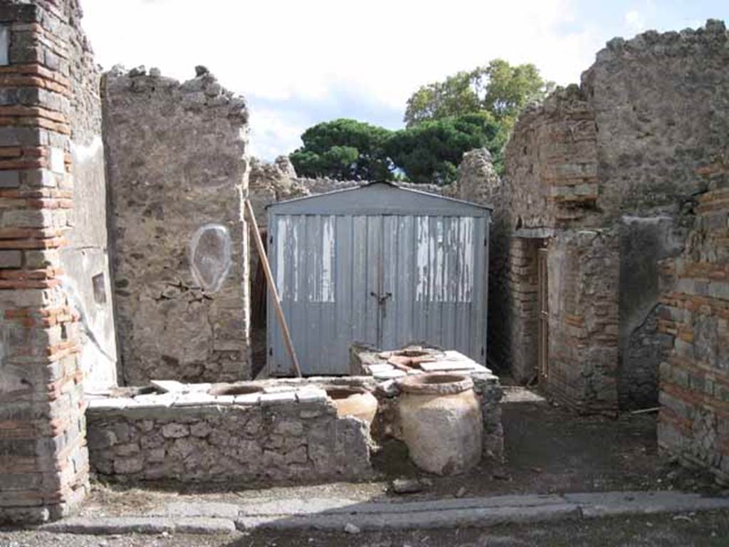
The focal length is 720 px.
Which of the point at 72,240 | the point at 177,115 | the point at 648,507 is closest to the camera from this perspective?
the point at 648,507

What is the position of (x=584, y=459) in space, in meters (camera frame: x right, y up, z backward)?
(2.02, -1.71, -6.57)

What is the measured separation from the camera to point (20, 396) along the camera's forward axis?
4.74 metres

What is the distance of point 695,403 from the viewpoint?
578cm

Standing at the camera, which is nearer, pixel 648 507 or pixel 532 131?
pixel 648 507

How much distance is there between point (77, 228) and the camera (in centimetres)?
654

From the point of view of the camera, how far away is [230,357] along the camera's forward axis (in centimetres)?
855

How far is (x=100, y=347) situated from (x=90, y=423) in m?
1.75

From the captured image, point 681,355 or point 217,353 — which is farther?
point 217,353

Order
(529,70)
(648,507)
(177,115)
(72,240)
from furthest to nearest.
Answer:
1. (529,70)
2. (177,115)
3. (72,240)
4. (648,507)

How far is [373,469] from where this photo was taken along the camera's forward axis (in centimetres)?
580

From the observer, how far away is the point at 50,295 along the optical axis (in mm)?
4777

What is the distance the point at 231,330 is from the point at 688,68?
626 centimetres

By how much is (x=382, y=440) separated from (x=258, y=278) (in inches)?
222

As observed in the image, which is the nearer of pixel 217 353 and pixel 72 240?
pixel 72 240

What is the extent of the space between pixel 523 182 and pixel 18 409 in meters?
7.00

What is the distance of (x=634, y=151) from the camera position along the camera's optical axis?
334 inches

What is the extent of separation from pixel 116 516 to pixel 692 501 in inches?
163

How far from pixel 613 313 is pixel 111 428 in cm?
547

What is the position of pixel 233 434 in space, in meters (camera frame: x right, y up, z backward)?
(-1.03, -1.26, -5.62)

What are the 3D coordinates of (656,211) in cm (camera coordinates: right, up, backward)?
(347, 74, -851)

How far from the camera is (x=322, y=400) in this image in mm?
5668

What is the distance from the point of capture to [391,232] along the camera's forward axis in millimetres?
9805
